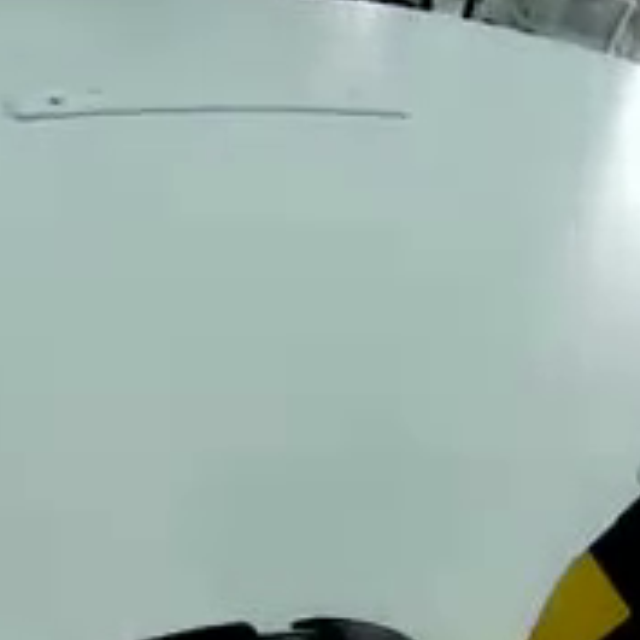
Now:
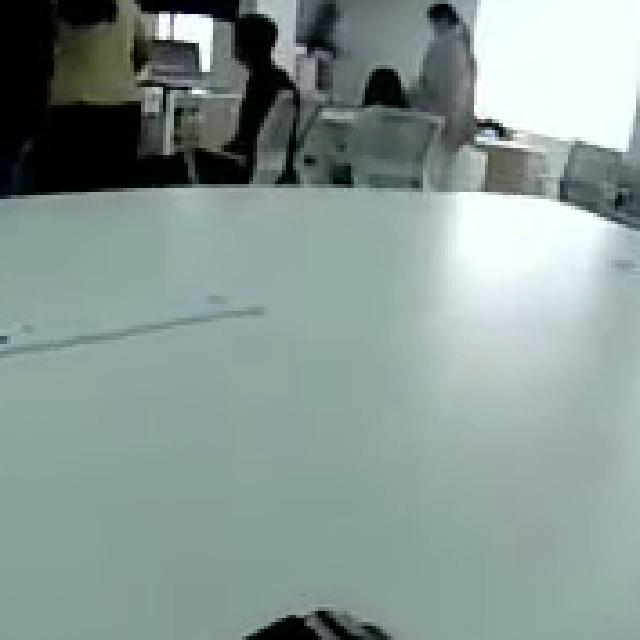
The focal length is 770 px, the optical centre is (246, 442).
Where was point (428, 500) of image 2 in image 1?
[574, 391]
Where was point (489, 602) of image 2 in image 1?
hidden
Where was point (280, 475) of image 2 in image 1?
[364, 312]
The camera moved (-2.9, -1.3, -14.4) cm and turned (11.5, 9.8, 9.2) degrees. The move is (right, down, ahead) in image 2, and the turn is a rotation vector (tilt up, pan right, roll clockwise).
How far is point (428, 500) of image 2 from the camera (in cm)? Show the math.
Match in image 1: (574, 391)
Lens distortion: too large to triangulate
Depth by eye ≈ 44.0 cm
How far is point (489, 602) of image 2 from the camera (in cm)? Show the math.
Match in image 1: hidden, so can't triangulate
Depth by eye ≈ 36.4 cm
